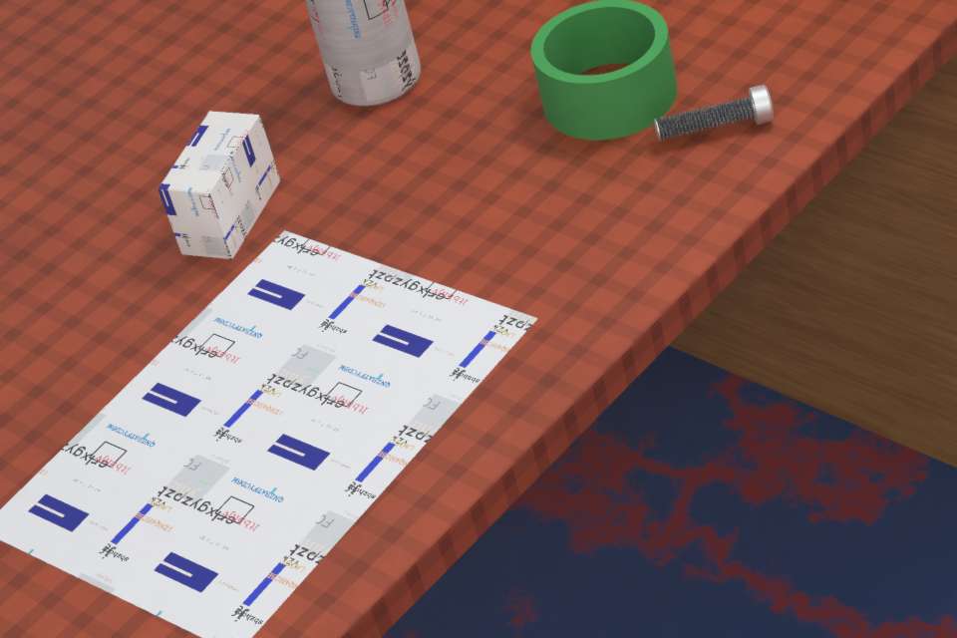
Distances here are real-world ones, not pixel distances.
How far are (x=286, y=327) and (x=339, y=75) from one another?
22.7cm

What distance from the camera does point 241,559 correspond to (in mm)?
1360

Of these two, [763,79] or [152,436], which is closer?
[152,436]

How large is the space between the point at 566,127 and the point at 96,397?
0.36 m

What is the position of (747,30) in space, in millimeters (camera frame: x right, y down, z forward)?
(187, -201, 1640)

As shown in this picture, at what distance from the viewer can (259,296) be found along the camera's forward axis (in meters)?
1.53

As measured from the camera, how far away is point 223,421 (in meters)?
1.45

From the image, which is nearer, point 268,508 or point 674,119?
point 268,508

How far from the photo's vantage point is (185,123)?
1689mm

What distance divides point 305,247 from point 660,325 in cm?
25.7

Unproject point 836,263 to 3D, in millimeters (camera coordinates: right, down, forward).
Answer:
(332, -51, 2178)

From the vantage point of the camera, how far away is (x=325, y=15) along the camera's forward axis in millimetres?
1608

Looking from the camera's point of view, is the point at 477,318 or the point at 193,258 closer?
the point at 477,318

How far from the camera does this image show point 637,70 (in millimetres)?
1550

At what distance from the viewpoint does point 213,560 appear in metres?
1.36

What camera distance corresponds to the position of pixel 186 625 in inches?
52.39

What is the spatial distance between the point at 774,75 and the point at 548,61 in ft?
0.50
